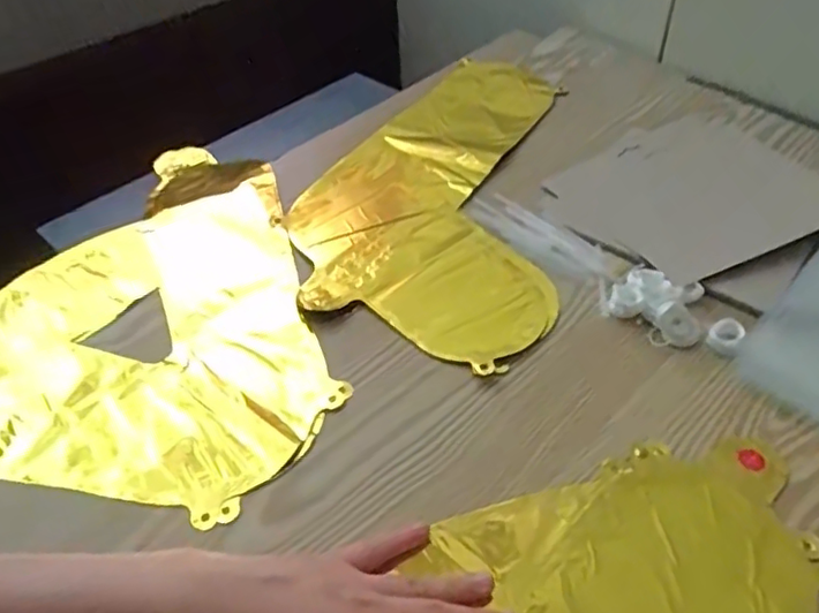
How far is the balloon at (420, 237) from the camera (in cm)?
61.2
